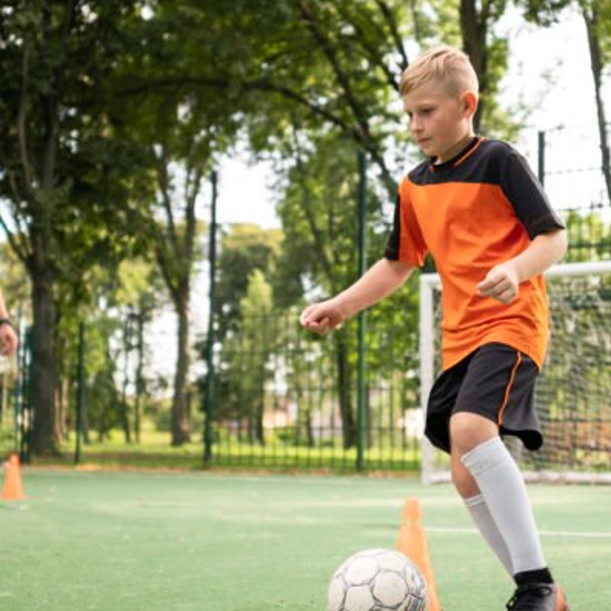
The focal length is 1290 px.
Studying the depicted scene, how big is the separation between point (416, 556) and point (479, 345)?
0.98 meters

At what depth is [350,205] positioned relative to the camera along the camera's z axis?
3596 centimetres

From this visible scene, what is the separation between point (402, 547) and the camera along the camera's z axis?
4.68 meters

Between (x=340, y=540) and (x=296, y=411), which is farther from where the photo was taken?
(x=296, y=411)

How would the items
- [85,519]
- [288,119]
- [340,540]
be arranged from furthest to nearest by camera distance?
[288,119], [85,519], [340,540]

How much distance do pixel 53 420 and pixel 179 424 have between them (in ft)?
36.3

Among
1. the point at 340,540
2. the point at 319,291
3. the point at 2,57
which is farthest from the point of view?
the point at 319,291

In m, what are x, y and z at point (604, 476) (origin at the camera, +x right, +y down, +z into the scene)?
(3.67, 2.10, 15.57)

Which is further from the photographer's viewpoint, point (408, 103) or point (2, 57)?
point (2, 57)

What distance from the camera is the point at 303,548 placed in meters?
7.33

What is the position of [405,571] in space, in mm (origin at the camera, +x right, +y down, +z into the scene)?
(305, 812, 3897)

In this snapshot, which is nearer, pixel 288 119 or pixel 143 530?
pixel 143 530

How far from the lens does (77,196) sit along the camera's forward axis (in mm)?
22244

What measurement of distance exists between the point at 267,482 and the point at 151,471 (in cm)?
358

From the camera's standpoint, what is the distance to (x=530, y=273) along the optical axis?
152 inches

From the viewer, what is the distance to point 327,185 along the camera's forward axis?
34797 millimetres

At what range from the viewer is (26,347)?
21889 mm

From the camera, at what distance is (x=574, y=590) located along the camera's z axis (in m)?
5.30

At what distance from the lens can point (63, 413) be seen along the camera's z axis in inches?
1052

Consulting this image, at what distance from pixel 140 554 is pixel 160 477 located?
11.1m

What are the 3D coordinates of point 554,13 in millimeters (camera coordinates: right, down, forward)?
(4012, -4709, 20577)

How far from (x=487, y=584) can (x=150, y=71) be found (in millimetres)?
19107

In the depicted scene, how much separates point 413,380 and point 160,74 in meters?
7.46
